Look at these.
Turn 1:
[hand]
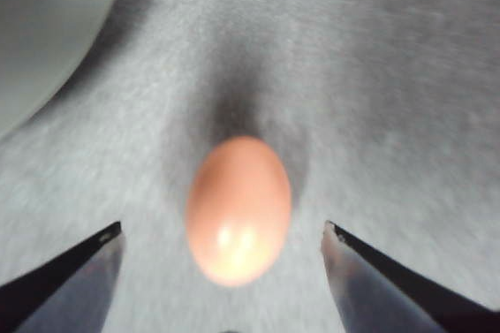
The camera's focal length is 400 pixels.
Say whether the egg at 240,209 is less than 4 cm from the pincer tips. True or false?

True.

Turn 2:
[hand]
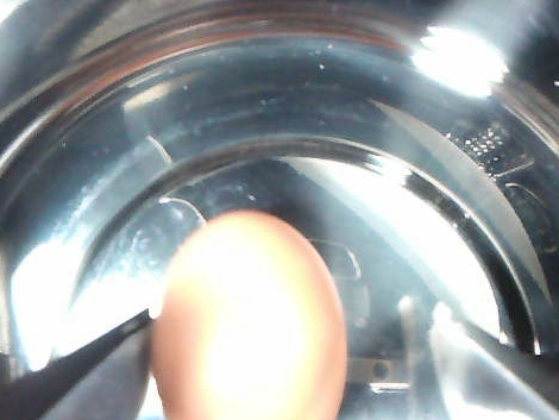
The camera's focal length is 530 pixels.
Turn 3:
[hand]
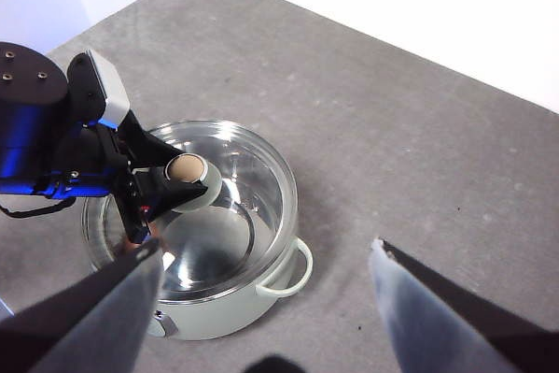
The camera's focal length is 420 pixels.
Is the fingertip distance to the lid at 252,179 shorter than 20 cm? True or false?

False.

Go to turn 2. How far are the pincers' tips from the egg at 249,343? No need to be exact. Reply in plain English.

It's 4 cm.

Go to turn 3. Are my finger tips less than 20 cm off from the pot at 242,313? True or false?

False.

